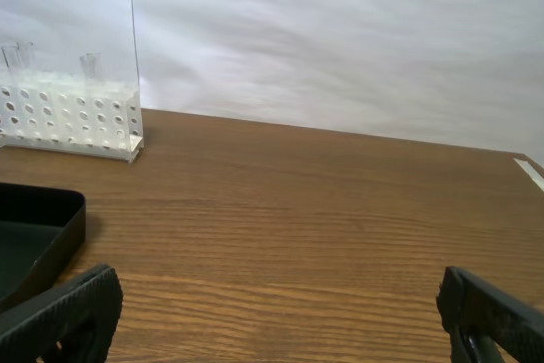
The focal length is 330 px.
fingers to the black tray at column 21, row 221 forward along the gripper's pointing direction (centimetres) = 19.2
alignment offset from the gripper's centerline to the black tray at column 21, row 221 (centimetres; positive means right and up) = (-25.9, -11.3)
